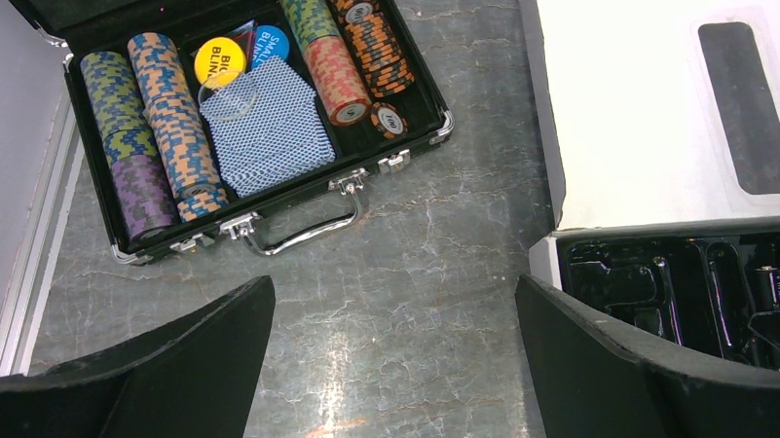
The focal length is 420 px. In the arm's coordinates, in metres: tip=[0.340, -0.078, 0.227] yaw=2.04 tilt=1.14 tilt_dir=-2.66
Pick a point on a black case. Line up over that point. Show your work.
Black case: at (96, 24)
Going straight down, the gripper lands at: (404, 323)
Offset right in the picture ~ -0.274 m
Offset up in the picture ~ 0.260 m
Picture right, in the arm's axes = (cos(yaw), sin(yaw)) = (cos(2.04), sin(2.04)) = (-0.452, 0.892)
Picture up, in the arm's axes = (-sin(yaw), cos(yaw)) = (-0.892, -0.452)
Move = offset right * picture right + offset up * picture up = -0.274 * (-0.452, 0.892) + 0.260 * (-0.892, -0.452) = (-0.108, -0.362) m
Goal = tip + move = (0.340, -0.078) + (-0.108, -0.362) = (0.232, -0.440) m
Length of the move = sqrt((-0.108)**2 + (-0.362)**2) = 0.378 m
Lined up before moving (within 0.02 m)? 0.378 >= 0.02, so no
